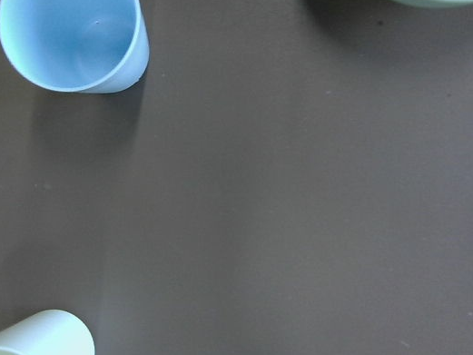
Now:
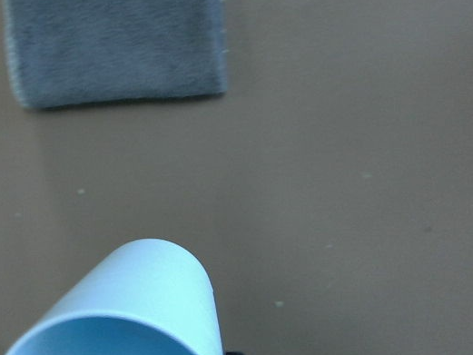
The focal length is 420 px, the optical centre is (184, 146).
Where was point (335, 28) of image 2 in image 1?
out of view
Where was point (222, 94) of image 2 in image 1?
out of view
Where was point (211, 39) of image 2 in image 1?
out of view
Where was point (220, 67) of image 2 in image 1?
out of view
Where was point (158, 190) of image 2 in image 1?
out of view
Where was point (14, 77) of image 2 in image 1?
out of view
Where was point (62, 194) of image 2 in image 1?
out of view
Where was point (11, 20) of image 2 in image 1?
out of view
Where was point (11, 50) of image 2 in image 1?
out of view
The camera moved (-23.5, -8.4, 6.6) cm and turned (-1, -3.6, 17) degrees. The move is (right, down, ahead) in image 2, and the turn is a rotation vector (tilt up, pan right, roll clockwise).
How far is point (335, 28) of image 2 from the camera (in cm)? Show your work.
Same point in image 1: out of view, so can't triangulate
Estimated depth ≈ 23.4 cm
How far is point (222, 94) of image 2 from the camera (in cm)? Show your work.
Same point in image 1: out of view, so can't triangulate
Estimated depth ≈ 24.5 cm
